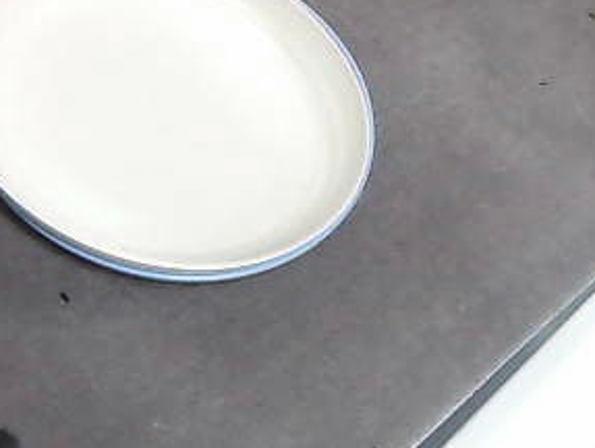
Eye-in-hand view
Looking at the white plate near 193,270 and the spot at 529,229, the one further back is the spot at 529,229.
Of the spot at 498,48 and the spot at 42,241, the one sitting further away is the spot at 498,48.
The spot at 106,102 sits 48.7 cm from the camera.
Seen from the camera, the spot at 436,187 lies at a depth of 51.3 cm.
